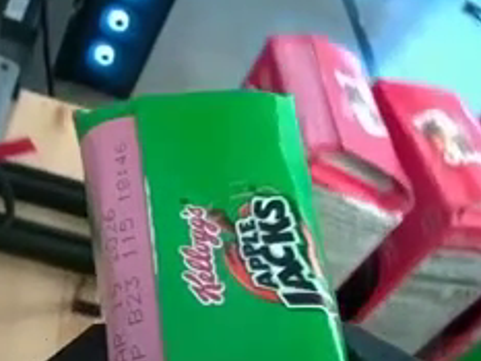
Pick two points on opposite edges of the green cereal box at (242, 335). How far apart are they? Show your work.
Physical size ≈ 3.1 cm
Opposite edges: (107, 341), (340, 331)
Apparent size = √((340 − 107)² + (341 − 331)²) = 233 px
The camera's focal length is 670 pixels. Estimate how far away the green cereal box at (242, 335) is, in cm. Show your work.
Distance = focal length × physical size ÷ apparent size = 670 × 3.1 ÷ 233 = 8.9 cm
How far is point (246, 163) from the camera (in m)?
0.101
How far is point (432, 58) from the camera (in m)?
3.225
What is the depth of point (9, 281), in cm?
45.9
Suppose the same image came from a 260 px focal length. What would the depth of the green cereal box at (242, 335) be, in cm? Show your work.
Distance = focal length × physical size ÷ apparent size = 260 × 3.1 ÷ 233 = 3.5 cm
